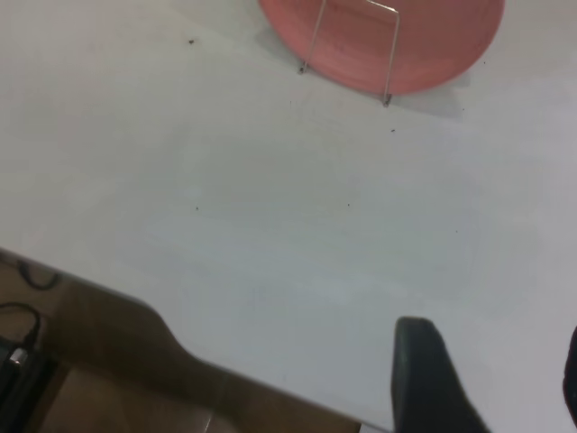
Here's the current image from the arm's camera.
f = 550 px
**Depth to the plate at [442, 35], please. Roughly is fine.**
0.46 metres.

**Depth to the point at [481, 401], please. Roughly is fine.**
0.40 metres.

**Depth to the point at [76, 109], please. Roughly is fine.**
0.48 metres.

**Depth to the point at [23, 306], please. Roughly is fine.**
1.41 metres.

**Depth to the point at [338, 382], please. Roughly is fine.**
0.40 metres.

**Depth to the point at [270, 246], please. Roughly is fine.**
0.44 metres.

